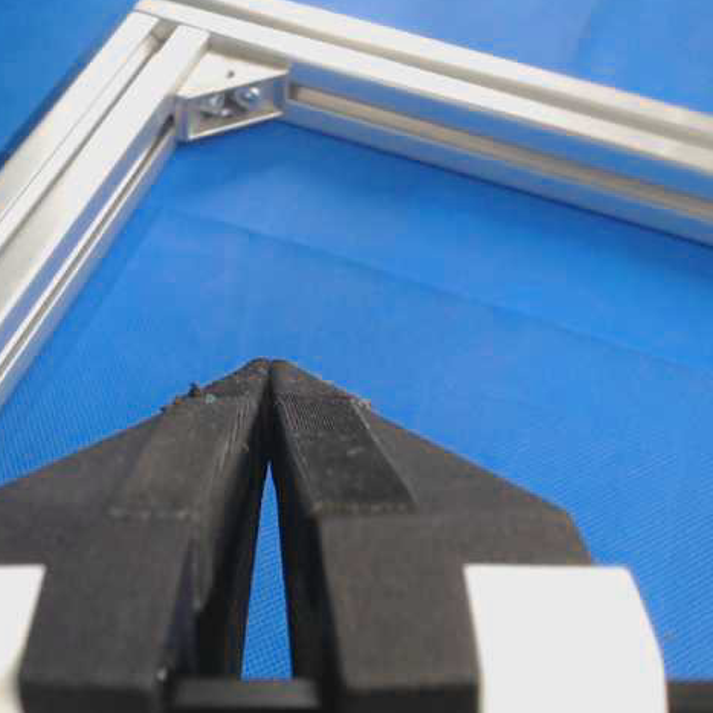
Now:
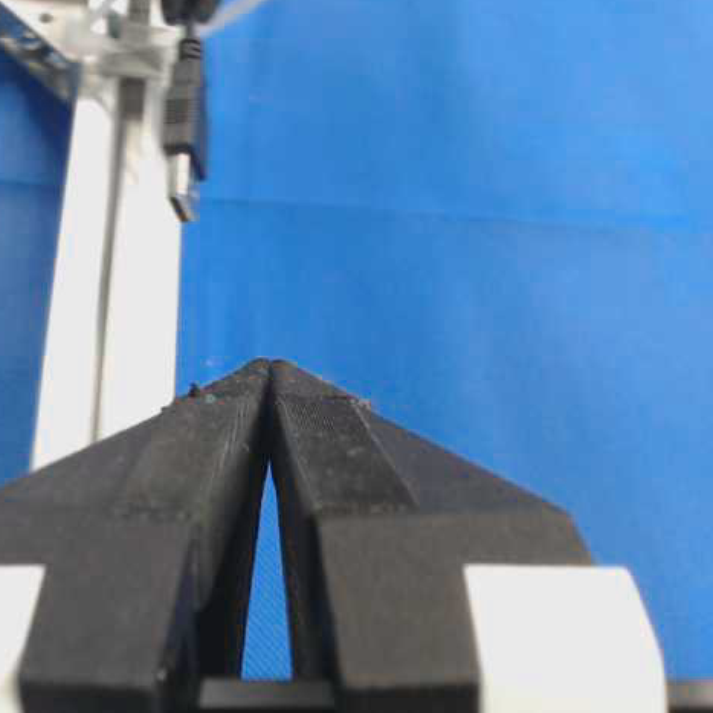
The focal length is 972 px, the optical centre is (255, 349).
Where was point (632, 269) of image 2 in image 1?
out of view
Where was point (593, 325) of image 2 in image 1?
out of view
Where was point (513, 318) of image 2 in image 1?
out of view
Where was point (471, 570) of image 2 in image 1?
on the gripper
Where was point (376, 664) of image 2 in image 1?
on the gripper
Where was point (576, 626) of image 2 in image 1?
on the gripper
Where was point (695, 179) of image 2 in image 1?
out of view
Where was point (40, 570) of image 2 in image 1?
on the gripper
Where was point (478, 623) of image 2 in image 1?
on the gripper
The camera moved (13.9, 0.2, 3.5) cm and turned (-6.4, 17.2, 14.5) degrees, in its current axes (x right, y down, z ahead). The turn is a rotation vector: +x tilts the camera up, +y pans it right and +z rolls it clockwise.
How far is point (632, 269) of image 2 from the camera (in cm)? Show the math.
In image 1: out of view, so can't triangulate
Depth: about 30.2 cm
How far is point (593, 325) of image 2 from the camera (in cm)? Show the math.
In image 1: out of view, so can't triangulate
Depth: about 28.6 cm
